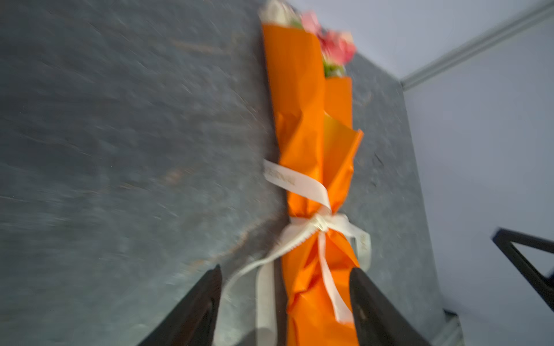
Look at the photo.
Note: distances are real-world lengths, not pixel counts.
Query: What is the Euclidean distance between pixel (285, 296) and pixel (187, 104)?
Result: Approx. 282 mm.
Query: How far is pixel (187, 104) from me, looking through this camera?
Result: Approx. 255 mm.
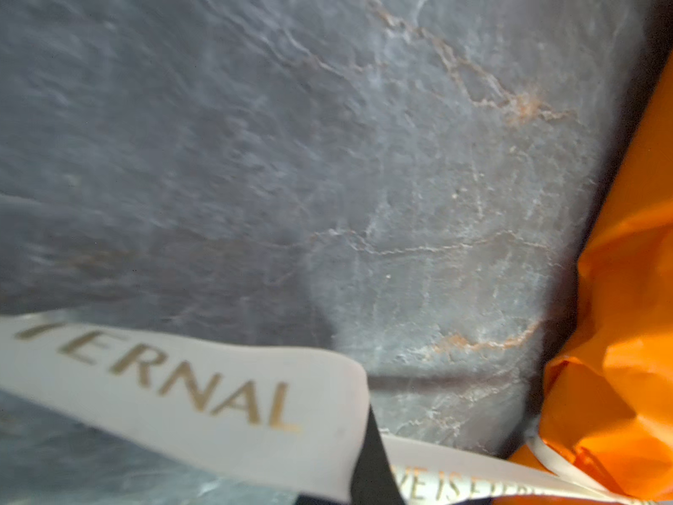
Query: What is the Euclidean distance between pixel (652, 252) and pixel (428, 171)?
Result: Approx. 130 mm.
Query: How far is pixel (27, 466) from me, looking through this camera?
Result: Approx. 73 mm.
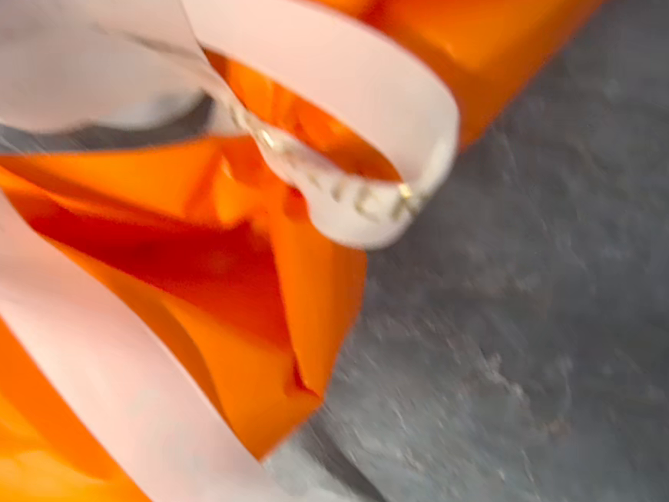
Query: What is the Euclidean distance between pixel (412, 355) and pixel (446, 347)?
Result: Approx. 13 mm.
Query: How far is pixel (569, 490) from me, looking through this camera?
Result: Approx. 212 mm.
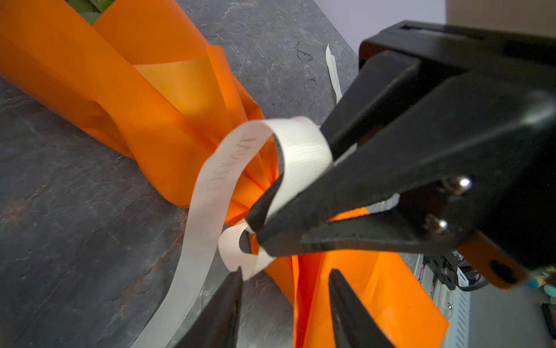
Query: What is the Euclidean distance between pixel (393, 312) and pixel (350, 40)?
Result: Approx. 645 mm.
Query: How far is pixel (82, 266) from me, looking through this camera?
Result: Approx. 149 mm.
